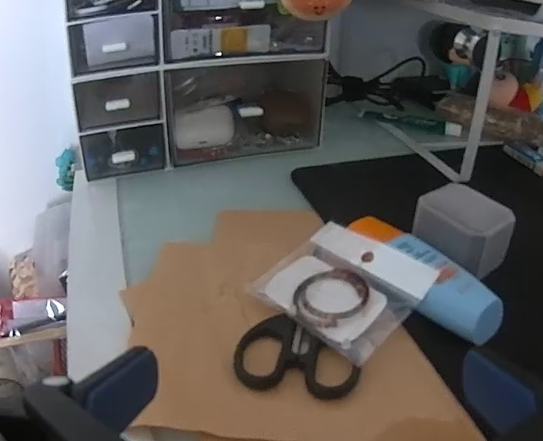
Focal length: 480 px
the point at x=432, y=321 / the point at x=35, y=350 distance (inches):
16
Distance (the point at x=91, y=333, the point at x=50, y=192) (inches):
14
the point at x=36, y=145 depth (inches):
20
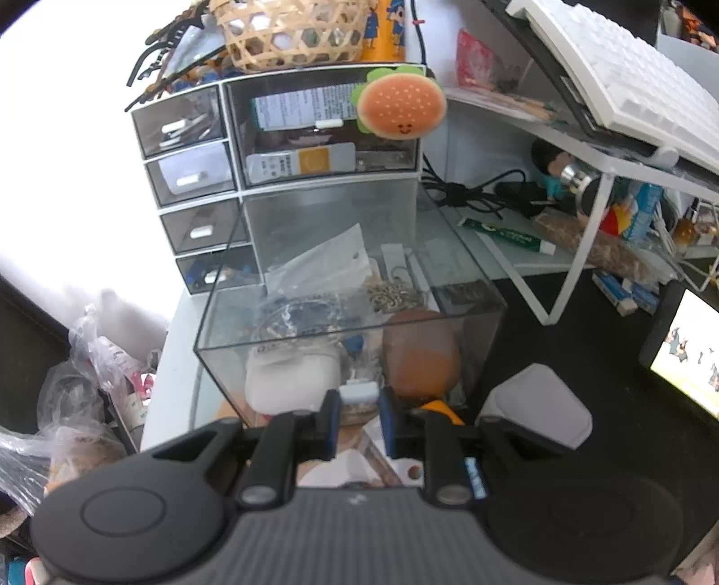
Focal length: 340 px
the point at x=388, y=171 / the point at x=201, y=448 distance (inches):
9
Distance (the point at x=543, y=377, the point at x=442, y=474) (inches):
5
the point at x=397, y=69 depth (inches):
7
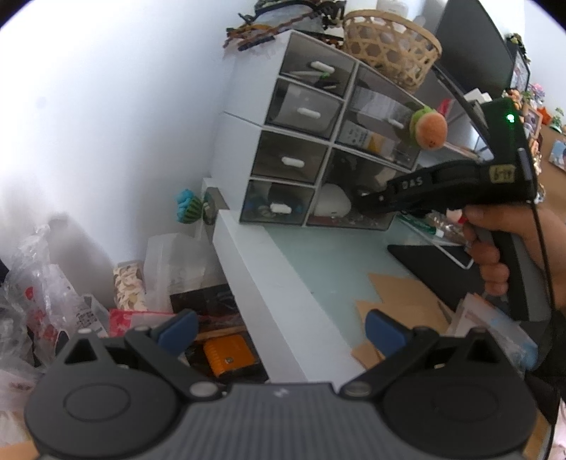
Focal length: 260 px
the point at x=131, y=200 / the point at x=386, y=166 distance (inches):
14
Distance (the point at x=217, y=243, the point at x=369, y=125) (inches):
8
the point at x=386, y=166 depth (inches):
11
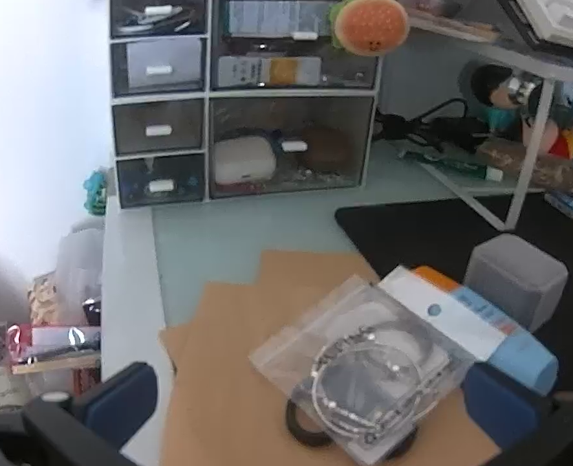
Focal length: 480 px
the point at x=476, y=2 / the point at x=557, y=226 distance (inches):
10
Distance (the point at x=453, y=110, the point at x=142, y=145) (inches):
17
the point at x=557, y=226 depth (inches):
16
